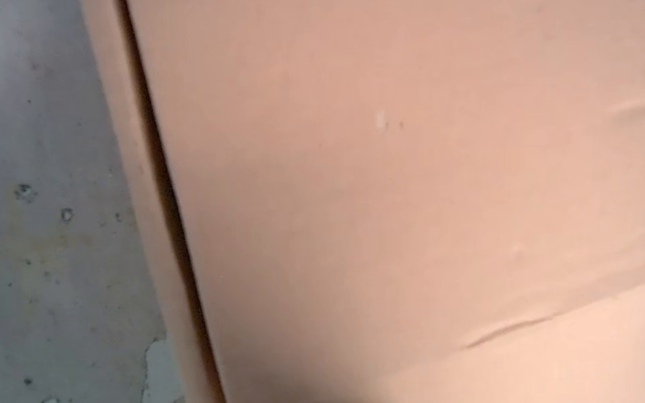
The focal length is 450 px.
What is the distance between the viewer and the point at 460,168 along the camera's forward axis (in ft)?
0.303

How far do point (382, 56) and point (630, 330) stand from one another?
0.277 feet

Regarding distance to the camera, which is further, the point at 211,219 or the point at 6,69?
the point at 6,69

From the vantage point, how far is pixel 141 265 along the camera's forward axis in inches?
4.66

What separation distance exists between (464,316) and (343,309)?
26 mm

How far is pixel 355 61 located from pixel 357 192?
24mm

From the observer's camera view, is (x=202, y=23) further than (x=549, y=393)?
No

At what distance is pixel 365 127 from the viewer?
8.7cm

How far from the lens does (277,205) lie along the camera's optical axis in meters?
0.083

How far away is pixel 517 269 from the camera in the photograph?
0.096m

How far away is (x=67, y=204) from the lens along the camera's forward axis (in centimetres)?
11.3

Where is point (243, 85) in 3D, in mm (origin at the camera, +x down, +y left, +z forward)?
(-19, 14, 82)

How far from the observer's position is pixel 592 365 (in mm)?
104

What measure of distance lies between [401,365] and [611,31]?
0.083m

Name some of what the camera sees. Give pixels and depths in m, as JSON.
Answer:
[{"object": "box", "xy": [453, 96], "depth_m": 0.092}]

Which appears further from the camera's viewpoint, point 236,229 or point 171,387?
point 171,387

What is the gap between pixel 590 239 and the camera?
100 millimetres

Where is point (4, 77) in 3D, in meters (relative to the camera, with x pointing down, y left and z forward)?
(-0.028, 0.077, 0.109)
